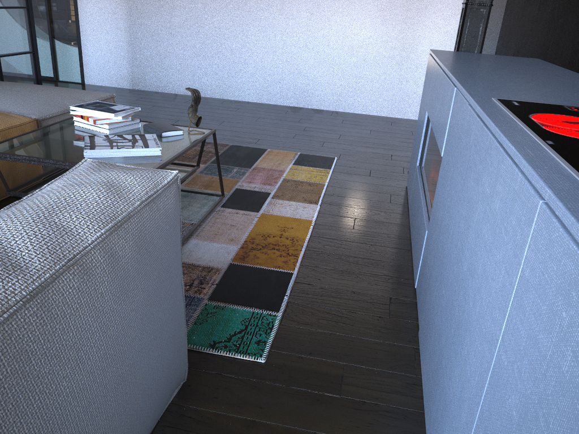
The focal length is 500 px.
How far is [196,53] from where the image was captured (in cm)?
534

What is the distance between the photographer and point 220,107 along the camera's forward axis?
16.5 ft

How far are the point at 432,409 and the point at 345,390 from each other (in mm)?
285

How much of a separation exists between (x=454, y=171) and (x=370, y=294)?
70cm

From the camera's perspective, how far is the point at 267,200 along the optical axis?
2813 mm

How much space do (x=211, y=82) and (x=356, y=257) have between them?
12.3ft

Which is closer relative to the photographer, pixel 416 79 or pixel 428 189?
pixel 428 189

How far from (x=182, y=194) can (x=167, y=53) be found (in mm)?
3142

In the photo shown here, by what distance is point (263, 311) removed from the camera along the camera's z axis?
71.8 inches

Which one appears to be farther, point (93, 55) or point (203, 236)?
point (93, 55)

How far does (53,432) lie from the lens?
0.76 meters

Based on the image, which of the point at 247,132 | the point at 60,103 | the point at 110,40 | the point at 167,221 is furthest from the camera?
the point at 110,40

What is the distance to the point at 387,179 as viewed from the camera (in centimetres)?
333

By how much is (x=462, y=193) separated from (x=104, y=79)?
5.24 meters

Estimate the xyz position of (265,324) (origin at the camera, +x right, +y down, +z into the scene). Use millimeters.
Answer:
(-84, 365, 1753)

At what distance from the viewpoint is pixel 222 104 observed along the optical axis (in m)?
5.20

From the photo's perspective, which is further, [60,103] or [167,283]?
[60,103]

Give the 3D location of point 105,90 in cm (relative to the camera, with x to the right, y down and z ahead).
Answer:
(-199, -140, 542)

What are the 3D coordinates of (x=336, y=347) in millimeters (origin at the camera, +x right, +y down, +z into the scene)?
(158, 426, 1682)

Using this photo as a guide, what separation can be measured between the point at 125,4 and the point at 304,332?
477 centimetres

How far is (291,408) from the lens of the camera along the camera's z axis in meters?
1.42

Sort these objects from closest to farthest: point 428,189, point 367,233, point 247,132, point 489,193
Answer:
point 489,193 < point 428,189 < point 367,233 < point 247,132

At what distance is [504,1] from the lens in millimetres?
9722
